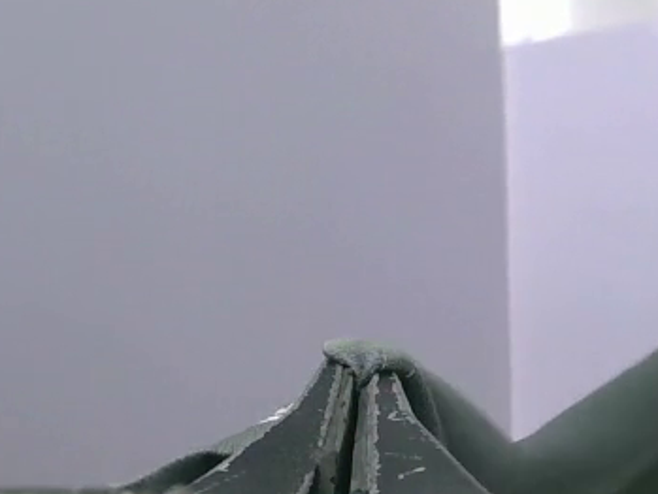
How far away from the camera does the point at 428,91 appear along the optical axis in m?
1.027

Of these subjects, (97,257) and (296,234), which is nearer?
(97,257)

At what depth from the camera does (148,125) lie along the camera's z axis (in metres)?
0.804

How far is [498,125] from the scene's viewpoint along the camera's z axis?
43.64 inches

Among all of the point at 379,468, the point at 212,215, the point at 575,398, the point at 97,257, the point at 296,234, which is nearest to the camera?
the point at 379,468

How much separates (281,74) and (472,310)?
1.470ft

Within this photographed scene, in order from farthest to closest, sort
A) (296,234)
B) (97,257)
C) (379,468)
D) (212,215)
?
(296,234) → (212,215) → (97,257) → (379,468)

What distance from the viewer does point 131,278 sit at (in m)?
0.797

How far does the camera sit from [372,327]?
98.3 centimetres

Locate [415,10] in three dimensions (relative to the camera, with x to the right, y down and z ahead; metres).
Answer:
(0.119, -0.320, 1.008)

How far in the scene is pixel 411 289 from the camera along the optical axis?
40.16 inches

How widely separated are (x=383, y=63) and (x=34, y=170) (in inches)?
18.08

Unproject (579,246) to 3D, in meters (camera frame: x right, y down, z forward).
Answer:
(0.354, -0.001, 1.016)

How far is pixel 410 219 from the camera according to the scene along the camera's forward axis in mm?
1013

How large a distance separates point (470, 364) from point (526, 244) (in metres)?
0.201

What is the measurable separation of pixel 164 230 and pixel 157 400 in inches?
7.30

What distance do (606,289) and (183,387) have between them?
0.571m

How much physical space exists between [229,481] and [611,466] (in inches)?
9.69

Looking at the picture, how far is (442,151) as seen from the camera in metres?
1.044

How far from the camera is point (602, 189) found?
38.62 inches

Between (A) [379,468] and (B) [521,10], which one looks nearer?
(A) [379,468]

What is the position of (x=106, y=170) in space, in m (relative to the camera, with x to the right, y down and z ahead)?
(-0.226, -0.077, 0.781)
